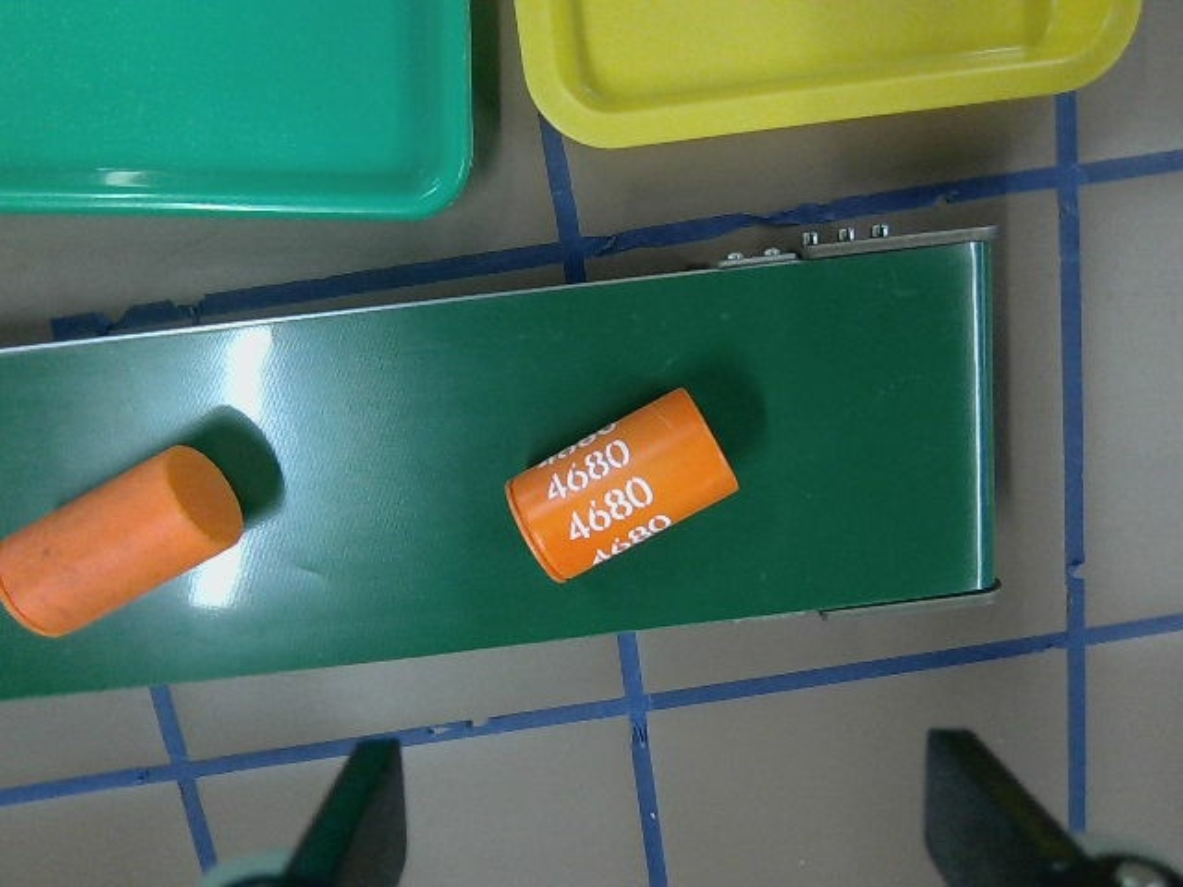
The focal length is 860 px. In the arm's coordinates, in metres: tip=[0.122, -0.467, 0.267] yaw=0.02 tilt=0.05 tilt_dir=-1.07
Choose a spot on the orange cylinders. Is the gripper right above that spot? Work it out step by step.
Orange cylinders: pixel (621, 486)
Where the gripper would land: (616, 523)
Error right in the picture ≈ 0.002 m
Error up in the picture ≈ 0.015 m
Picture right, in the arm's axes = (cos(yaw), sin(yaw)) = (cos(0.02), sin(0.02)) = (1.000, 0.020)
Picture up, in the arm's axes = (-sin(yaw), cos(yaw)) = (-0.020, 1.000)
Move = error right × picture right + error up × picture up = 0.002 × (1.000, 0.020) + 0.015 × (-0.020, 1.000) = (0.002, 0.015) m
Target = tip + move = (0.122, -0.467) + (0.002, 0.015) = (0.124, -0.452) m
Length of the move = √(0.002² + 0.015²) = 0.015 m
Lined up (within 0.02 m)? 0.015 < 0.02, so yes
